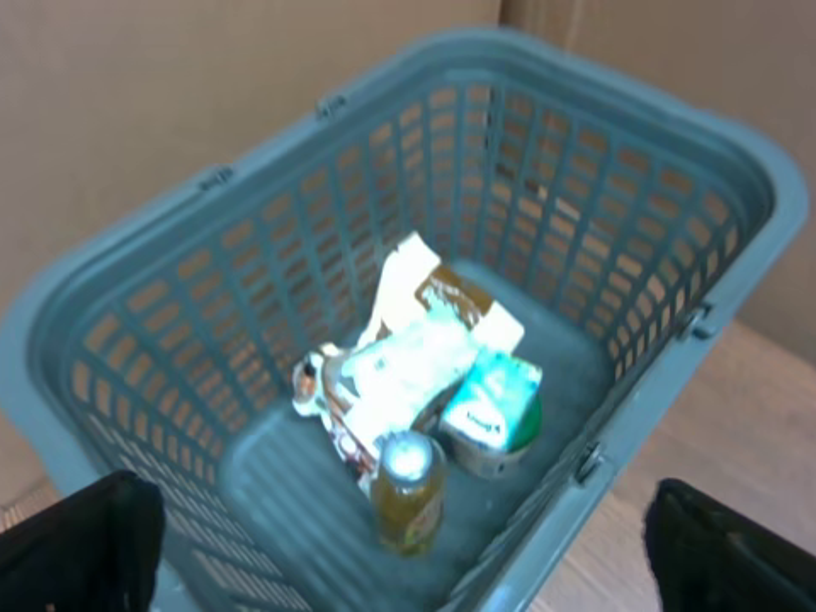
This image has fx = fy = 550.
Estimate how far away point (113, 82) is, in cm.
37.2
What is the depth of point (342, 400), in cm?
48.2
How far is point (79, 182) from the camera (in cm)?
39.3
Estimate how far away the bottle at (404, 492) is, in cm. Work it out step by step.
Physical size ~ 4.6 cm
Edges: (371, 490), (442, 496)
Size in pixels = sqrt((442 - 371)**2 + (496 - 490)**2) = 71 px
Distance from the camera = focal length * physical size / size in pixels = 550 * 4.6 / 71 = 35.6 cm
